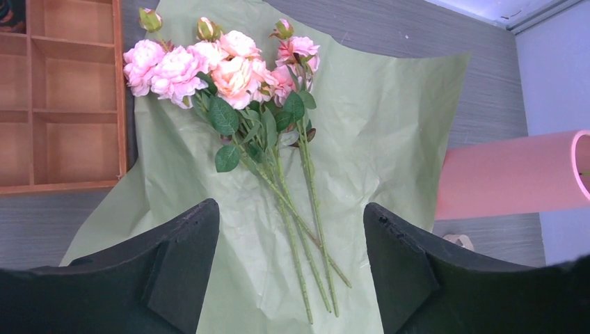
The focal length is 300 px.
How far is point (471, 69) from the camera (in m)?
0.712
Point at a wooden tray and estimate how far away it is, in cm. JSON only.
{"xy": [62, 83], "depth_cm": 37.2}
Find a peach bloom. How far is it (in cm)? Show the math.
Location: (236, 83)
Opposite edges: (227, 60), (245, 106)
Size in pixels = √((245 - 227)² + (106 - 60)²) = 49 px
Real size ≈ 6.1 cm
Distance = focal length · real size / size in pixels = 300 · 6.1 / 49 = 37.3 cm
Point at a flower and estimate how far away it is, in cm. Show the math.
Location: (144, 56)
Opposite edges: (130, 86), (150, 40)
Size in pixels = √((150 - 130)² + (86 - 40)²) = 50 px
Real size ≈ 6.2 cm
Distance = focal length · real size / size in pixels = 300 · 6.2 / 50 = 37.2 cm
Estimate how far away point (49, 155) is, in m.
0.355
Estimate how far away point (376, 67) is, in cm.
55.9
